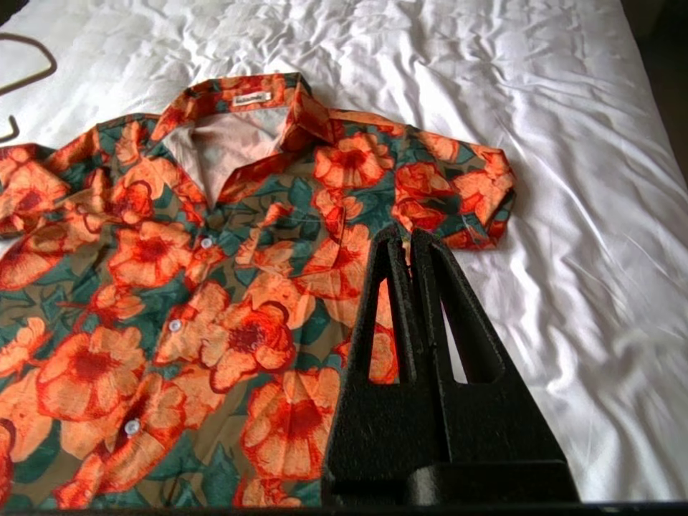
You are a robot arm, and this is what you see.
Q: Which is closer: the point at <226, 36>, the point at <26, 433>?
A: The point at <26, 433>.
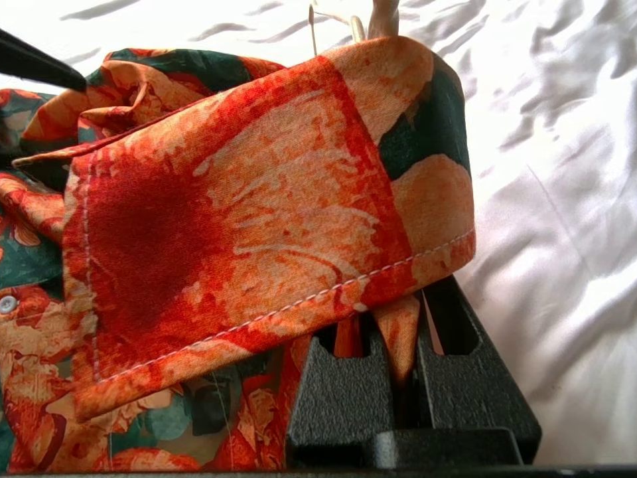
Q: Which is closer: the point at <497, 103>, the point at <597, 212>?
A: The point at <597, 212>.
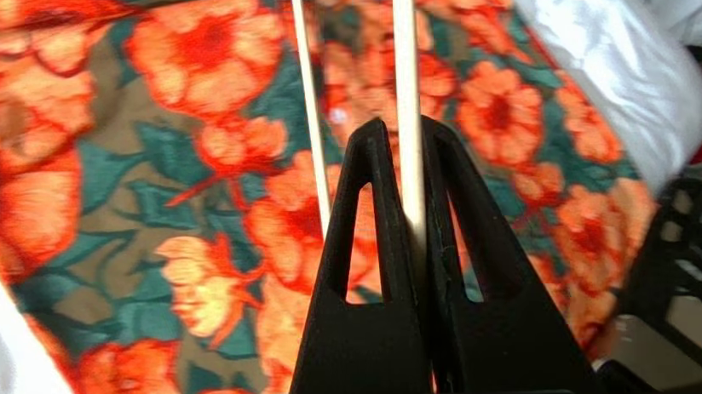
Q: Which is closer: the point at <182, 301>, the point at <561, 150>?
A: The point at <182, 301>.
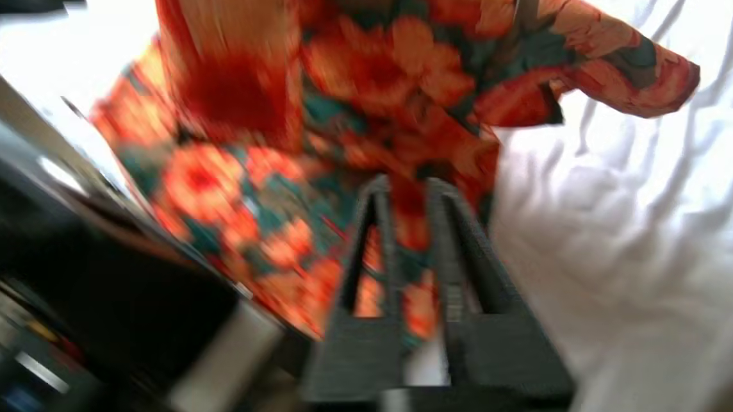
Q: Which is closer: the point at <65, 234>, the point at <648, 222>?
A: The point at <65, 234>.
